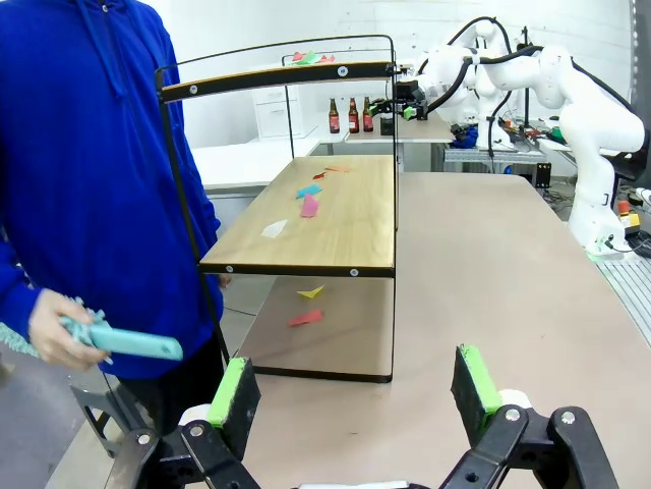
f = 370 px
The point at column 121, row 74 — depth in inches? Number only. 17.4
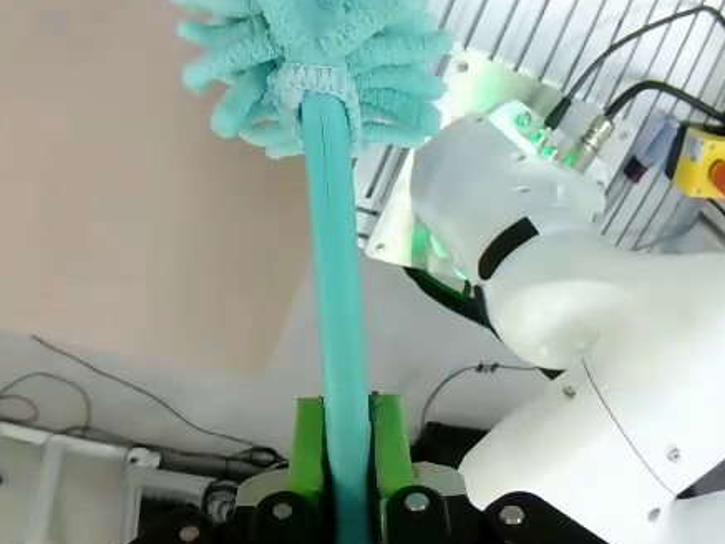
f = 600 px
The point at column 422, row 302 — depth in inches? Number only. 66.1
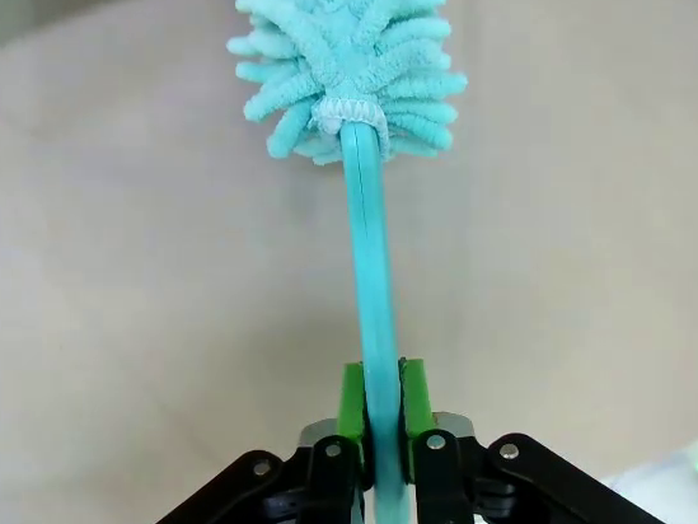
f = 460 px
The point at column 93, row 6 — depth in inches? Number only. 9.5
